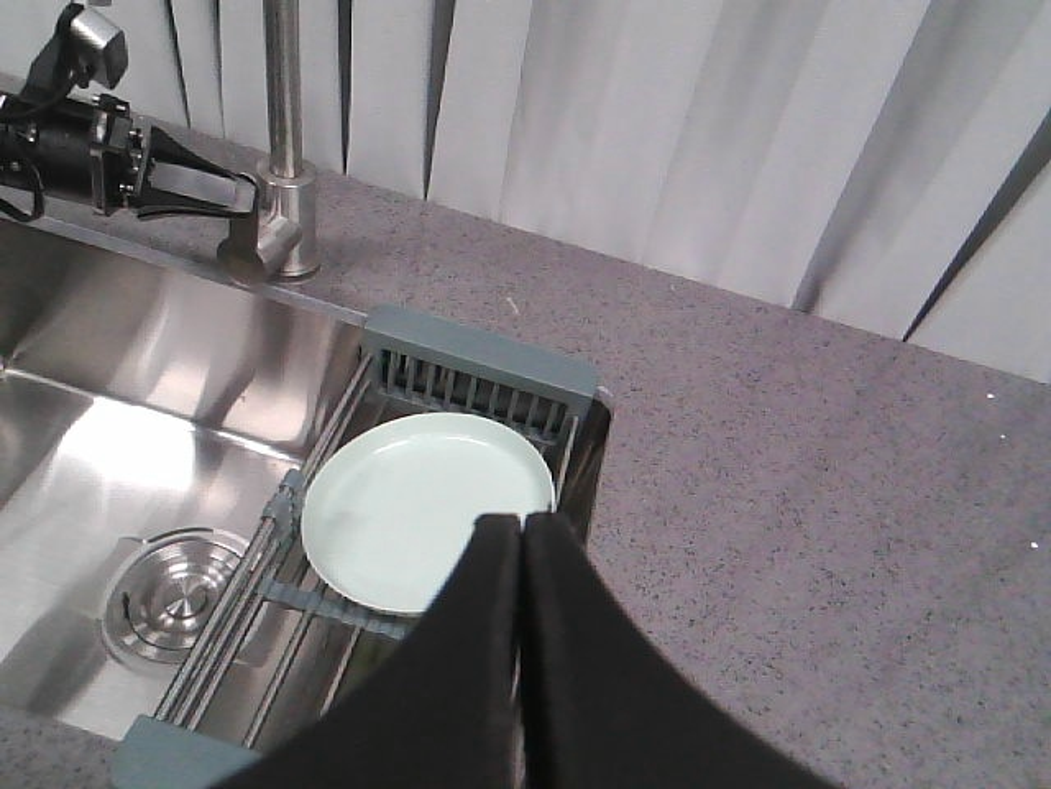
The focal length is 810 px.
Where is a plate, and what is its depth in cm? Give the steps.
Position in the image: (391, 508)
Opposite edges: (321, 578), (508, 427)
Apparent size = sqrt((508 - 321)^2 + (578 - 427)^2) = 240 px
Actual size: about 17.8 cm
Depth = focal length * actual size / apparent size = 810 * 17.8 / 240 = 60.1 cm
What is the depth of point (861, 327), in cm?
75.5
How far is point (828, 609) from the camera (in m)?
0.541
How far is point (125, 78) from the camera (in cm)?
76.5
